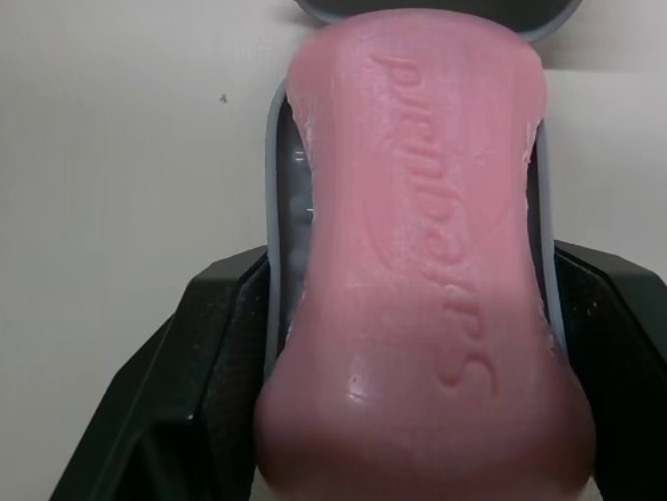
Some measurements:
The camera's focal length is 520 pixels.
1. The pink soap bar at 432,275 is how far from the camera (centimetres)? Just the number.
6.9
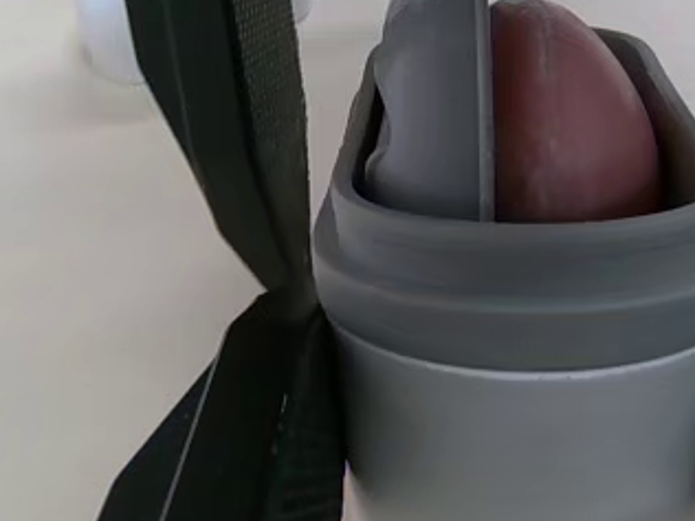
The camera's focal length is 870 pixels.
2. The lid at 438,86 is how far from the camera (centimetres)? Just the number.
8.1
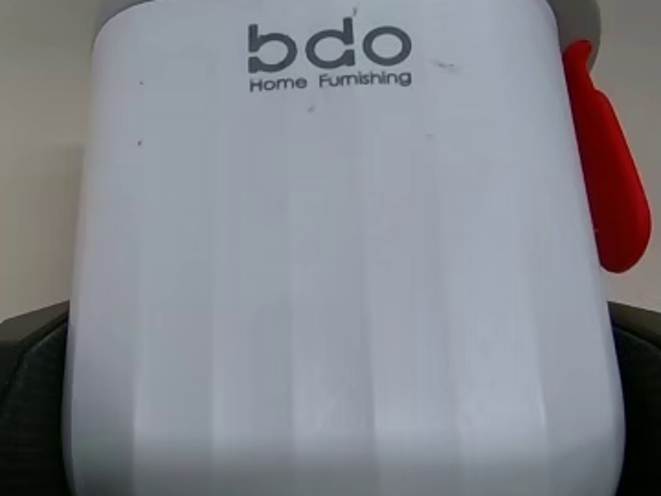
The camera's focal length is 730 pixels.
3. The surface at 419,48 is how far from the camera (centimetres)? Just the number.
8.5
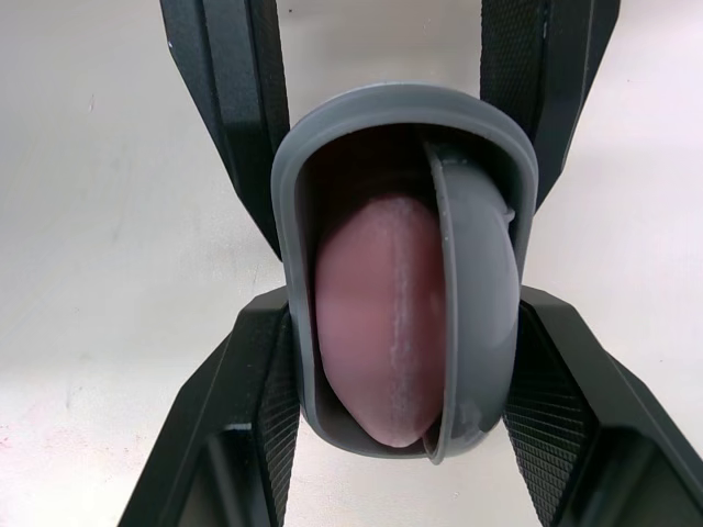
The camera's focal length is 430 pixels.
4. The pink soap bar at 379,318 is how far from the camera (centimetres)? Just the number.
6.0
